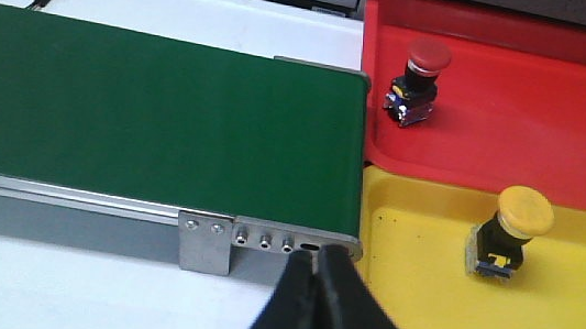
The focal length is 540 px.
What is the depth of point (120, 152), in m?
0.344
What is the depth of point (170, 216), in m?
0.331
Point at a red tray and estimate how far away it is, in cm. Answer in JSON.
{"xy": [556, 109], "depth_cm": 54.8}
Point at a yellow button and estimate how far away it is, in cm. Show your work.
Pixel: (524, 211)
Edge pixels: (498, 212), (552, 212)
Size in the image = 552 - 498 = 54 px
Physical size ≈ 3.5 cm
Depth = focal length * physical size / size in the image = 540 * 3.5 / 54 = 35.0 cm
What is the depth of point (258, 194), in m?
0.341
